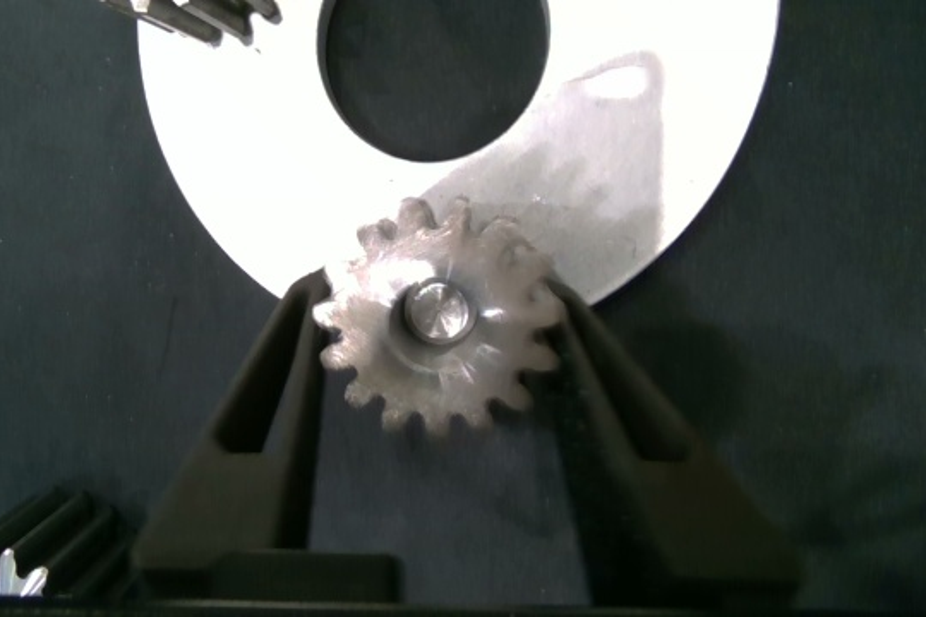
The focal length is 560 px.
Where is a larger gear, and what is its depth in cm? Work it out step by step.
Location: (436, 326)
Edges: (314, 313), (557, 321)
Size in pixels = sqrt((557 - 314)**2 + (321 - 313)**2) = 243 px
True size ~ 4.4 cm
Depth = focal length * true size / size in pixels = 560 * 4.4 / 243 = 10.1 cm
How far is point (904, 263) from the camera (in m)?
0.124
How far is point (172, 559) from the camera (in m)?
0.065
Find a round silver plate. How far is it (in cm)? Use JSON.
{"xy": [230, 187], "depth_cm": 13.7}
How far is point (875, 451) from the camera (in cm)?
13.4
